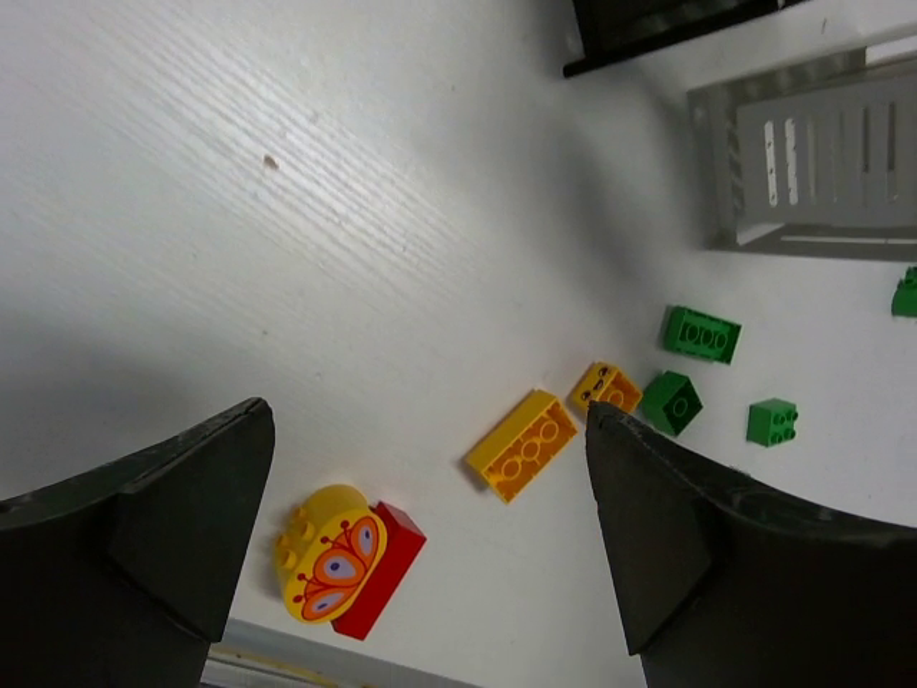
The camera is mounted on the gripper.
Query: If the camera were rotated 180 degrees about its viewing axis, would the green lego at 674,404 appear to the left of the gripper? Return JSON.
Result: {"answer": "yes"}
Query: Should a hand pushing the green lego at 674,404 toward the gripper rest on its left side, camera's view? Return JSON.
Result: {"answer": "no"}
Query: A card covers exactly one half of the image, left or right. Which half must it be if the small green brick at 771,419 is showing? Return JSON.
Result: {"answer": "left"}
